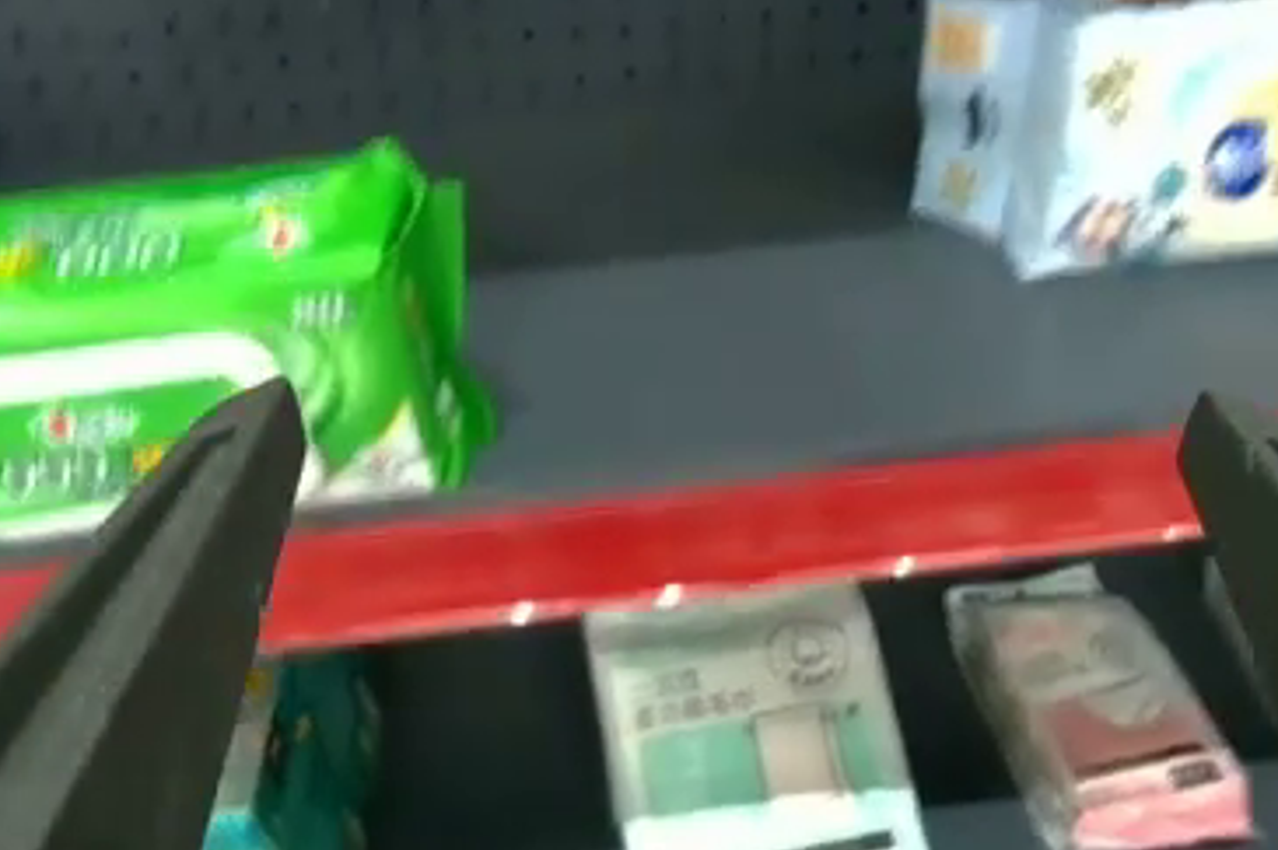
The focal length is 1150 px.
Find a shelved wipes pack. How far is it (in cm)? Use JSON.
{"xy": [761, 788], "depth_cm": 68.7}
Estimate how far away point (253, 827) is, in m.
0.58
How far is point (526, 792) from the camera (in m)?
0.79
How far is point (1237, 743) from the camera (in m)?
0.79
